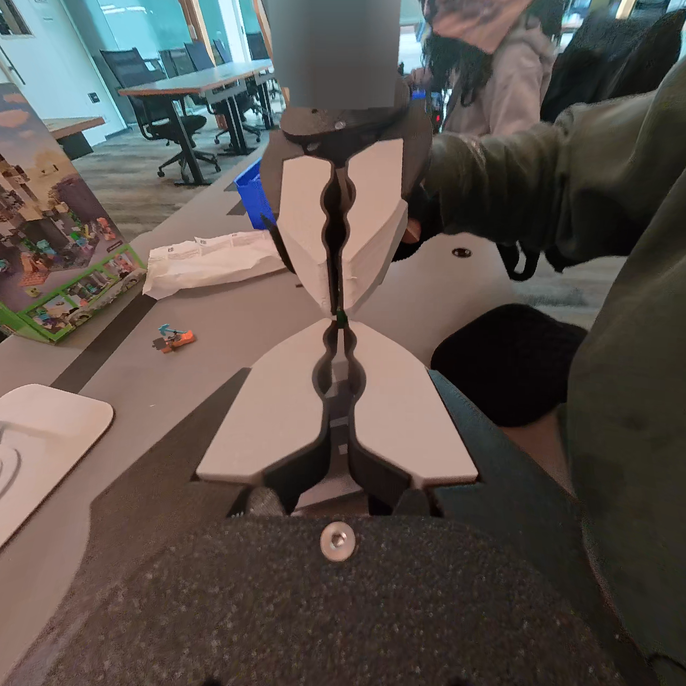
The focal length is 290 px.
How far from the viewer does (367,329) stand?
0.12 metres

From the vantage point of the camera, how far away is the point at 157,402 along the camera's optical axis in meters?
0.34

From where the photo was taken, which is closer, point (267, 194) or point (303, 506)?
point (267, 194)

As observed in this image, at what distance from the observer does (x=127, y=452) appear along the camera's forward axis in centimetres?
30.0

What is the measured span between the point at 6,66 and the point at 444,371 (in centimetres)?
619.4

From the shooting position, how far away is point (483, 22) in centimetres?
69.9

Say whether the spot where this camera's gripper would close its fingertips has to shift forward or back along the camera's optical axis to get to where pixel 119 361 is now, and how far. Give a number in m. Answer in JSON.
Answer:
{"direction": "forward", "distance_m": 0.246}

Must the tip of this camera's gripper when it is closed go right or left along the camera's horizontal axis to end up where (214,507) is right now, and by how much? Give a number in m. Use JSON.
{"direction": "left", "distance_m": 0.024}

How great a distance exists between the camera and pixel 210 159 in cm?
317.9

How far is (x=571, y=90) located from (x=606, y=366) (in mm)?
1017

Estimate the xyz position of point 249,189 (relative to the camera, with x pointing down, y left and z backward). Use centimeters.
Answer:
(-30.5, 18.6, -57.1)

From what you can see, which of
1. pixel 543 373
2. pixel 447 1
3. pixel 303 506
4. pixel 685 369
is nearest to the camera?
pixel 685 369

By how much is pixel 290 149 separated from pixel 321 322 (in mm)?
106

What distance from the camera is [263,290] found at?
48.0 centimetres

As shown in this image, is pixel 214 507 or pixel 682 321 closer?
pixel 214 507

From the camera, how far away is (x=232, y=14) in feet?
15.32

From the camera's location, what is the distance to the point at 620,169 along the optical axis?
0.24 metres

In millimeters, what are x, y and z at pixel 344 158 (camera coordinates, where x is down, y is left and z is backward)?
(-104, -1, -161)

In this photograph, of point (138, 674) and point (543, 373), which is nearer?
point (138, 674)

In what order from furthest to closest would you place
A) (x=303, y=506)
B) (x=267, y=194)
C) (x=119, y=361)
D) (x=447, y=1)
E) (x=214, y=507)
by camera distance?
(x=447, y=1)
(x=119, y=361)
(x=303, y=506)
(x=267, y=194)
(x=214, y=507)

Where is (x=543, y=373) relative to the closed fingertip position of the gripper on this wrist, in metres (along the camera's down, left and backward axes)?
(0.042, -0.220, -0.169)

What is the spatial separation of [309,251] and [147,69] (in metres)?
4.39

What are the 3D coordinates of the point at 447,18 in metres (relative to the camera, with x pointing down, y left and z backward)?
(-0.765, -0.246, -0.678)

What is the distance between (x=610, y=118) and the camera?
242 mm

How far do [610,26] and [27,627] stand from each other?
57.95 inches

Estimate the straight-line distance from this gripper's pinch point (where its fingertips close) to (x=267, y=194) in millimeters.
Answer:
76
